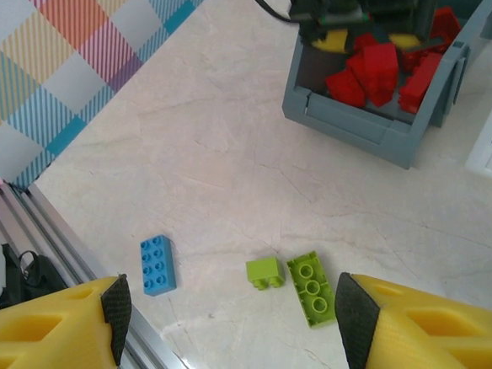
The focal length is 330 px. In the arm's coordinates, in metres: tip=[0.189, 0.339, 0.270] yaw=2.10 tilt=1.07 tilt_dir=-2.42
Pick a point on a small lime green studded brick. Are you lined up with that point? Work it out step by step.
Small lime green studded brick: pixel (265, 272)
Spot straight below the gripper: (327, 354)
Error right in the image ≈ -0.044 m
Error up in the image ≈ 0.069 m
Image right, in the arm's axes = (cos(yaw), sin(yaw)) = (cos(2.10), sin(2.10)) = (-0.505, 0.863)
Image up, in the arm's axes = (-sin(yaw), cos(yaw)) = (-0.863, -0.505)
Move = error right × image right + error up × image up = -0.044 × (-0.505, 0.863) + 0.069 × (-0.863, -0.505) = (-0.037, -0.073) m
New position = tip + move = (0.189, 0.339) + (-0.037, -0.073) = (0.152, 0.266) m
Distance to move = √((-0.037)² + (-0.073)²) = 0.082 m
Lined up (within 0.02 m)? 0.082 ≥ 0.02, so no
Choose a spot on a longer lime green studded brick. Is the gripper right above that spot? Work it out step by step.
Longer lime green studded brick: pixel (311, 288)
Spot straight below the gripper: (327, 354)
Error right in the image ≈ -0.005 m
Error up in the image ≈ 0.054 m
Image right, in the arm's axes = (cos(yaw), sin(yaw)) = (cos(2.10), sin(2.10)) = (-0.505, 0.863)
Image up, in the arm's axes = (-sin(yaw), cos(yaw)) = (-0.863, -0.505)
Move = error right × image right + error up × image up = -0.005 × (-0.505, 0.863) + 0.054 × (-0.863, -0.505) = (-0.044, -0.032) m
New position = tip + move = (0.189, 0.339) + (-0.044, -0.032) = (0.145, 0.307) m
Distance to move = √((-0.044)² + (-0.032)²) = 0.054 m
Lined up (within 0.02 m)? 0.054 ≥ 0.02, so no
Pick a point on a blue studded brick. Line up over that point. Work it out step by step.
Blue studded brick: pixel (157, 264)
Spot straight below the gripper: (327, 354)
Error right in the image ≈ -0.175 m
Error up in the image ≈ 0.095 m
Image right, in the arm's axes = (cos(yaw), sin(yaw)) = (cos(2.10), sin(2.10)) = (-0.505, 0.863)
Image up, in the arm's axes = (-sin(yaw), cos(yaw)) = (-0.863, -0.505)
Move = error right × image right + error up × image up = -0.175 × (-0.505, 0.863) + 0.095 × (-0.863, -0.505) = (0.006, -0.199) m
New position = tip + move = (0.189, 0.339) + (0.006, -0.199) = (0.195, 0.140) m
Distance to move = √(0.006² + (-0.199)²) = 0.199 m
Lined up to begin with (within 0.02 m)? 0.199 ≥ 0.02, so no
